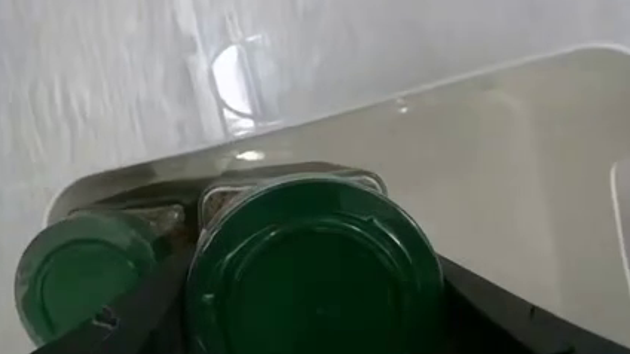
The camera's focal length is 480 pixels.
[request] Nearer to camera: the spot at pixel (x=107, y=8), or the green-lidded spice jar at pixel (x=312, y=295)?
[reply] green-lidded spice jar at pixel (x=312, y=295)
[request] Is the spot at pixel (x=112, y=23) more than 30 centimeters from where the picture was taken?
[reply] no
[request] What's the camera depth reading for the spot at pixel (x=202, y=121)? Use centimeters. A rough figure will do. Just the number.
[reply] 23
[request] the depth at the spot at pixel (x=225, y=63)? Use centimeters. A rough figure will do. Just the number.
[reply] 22
